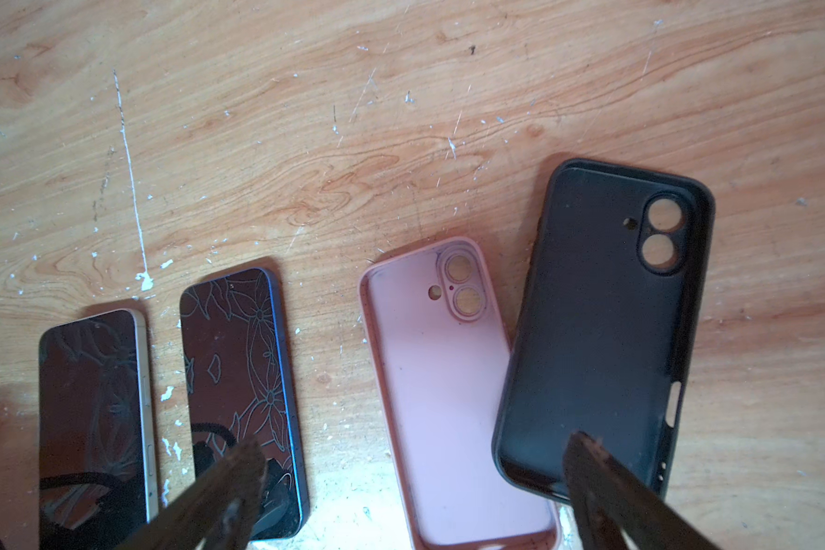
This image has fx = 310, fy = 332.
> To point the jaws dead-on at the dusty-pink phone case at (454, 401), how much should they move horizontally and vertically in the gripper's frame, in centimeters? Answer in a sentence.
Move the gripper 1.9 cm to the right and 4.7 cm down.
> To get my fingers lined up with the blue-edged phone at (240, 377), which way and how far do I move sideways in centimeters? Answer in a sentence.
The lateral offset of the blue-edged phone at (240, 377) from the gripper fingertips is 11.1 cm to the left.
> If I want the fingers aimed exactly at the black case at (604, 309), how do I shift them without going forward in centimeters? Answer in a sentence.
In the plane at right angles to the fingers, the tool must move to align with the black case at (604, 309) by 9.3 cm to the right and 0.2 cm up.
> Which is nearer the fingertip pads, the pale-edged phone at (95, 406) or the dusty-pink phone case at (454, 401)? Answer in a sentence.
Of the dusty-pink phone case at (454, 401) and the pale-edged phone at (95, 406), the fingertips are closer to the dusty-pink phone case.
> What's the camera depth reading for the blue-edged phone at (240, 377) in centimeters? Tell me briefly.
The blue-edged phone at (240, 377) sits 19.4 cm from the camera.
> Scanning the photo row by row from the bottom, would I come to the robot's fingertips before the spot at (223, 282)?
Yes.
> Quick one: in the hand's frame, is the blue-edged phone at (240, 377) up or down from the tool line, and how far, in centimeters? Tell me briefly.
It's 5.3 cm down.
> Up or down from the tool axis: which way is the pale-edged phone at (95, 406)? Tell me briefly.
It's down in the gripper's frame.
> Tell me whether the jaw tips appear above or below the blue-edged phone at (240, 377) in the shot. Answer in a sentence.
In the shot, the jaw tips are below the blue-edged phone at (240, 377).
